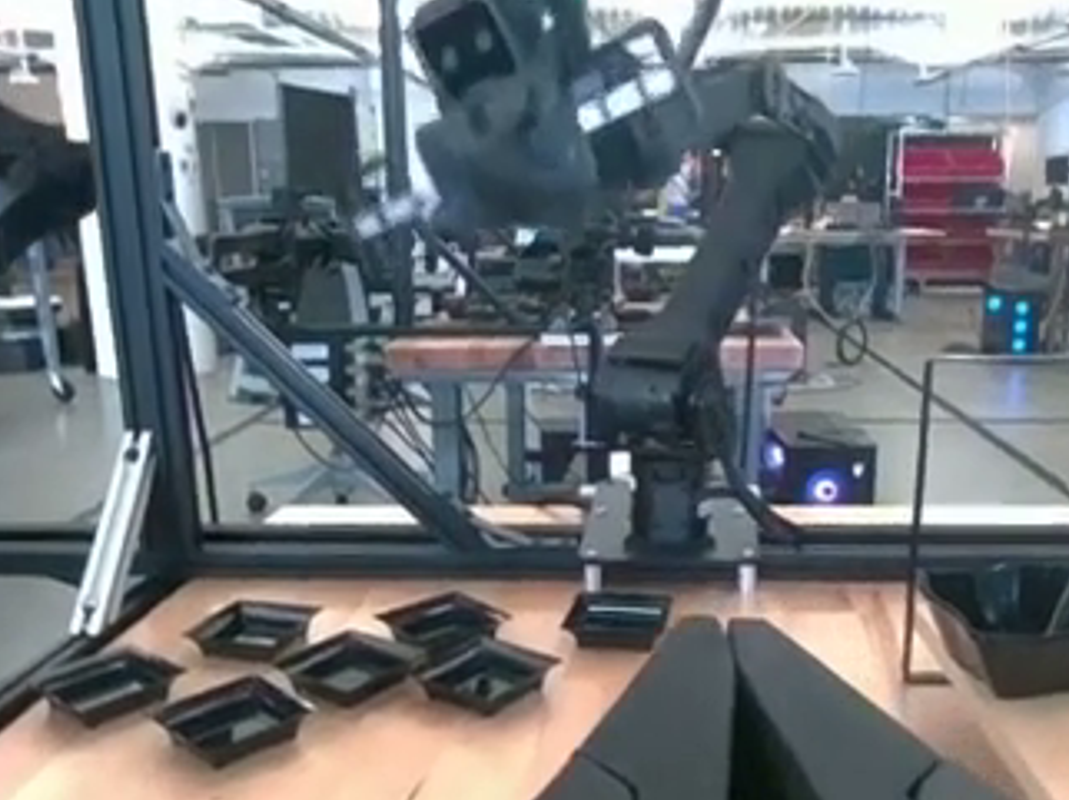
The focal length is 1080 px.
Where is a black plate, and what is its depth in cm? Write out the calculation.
Pixel: (240, 718)
Endpoints: (176, 743), (294, 697)
Size in the image = sqrt((294 - 176)^2 + (743 - 697)^2) = 127 px
Actual size: about 5.9 cm
Distance from the camera = focal length * actual size / size in the image = 1080 * 5.9 / 127 = 50.2 cm
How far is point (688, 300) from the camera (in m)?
0.741
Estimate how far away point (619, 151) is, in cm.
53.1
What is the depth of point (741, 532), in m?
0.757
